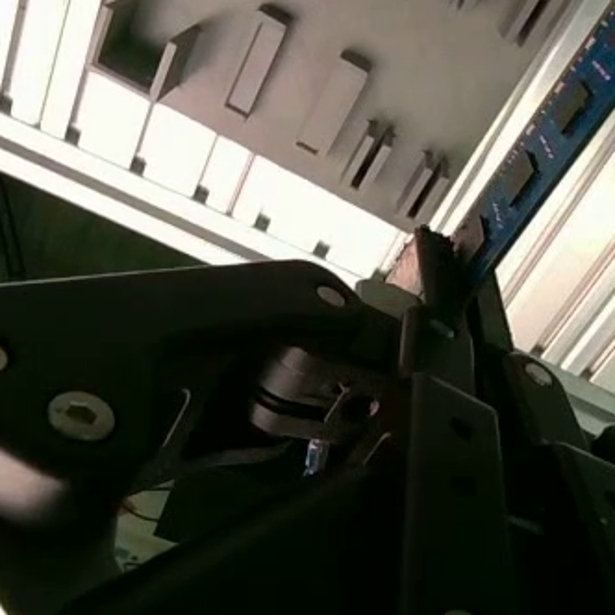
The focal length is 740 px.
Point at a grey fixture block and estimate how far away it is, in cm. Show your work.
Pixel: (271, 23)
Opposite edges: (239, 114), (274, 8)
Apparent size = √((274 − 239)² + (114 − 8)²) = 112 px
Real size ≈ 5.7 cm
Depth = focal length × real size ÷ apparent size = 740 × 5.7 ÷ 112 = 37.7 cm
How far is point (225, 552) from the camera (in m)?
0.072
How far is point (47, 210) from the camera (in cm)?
130.9
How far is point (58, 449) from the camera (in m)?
0.070
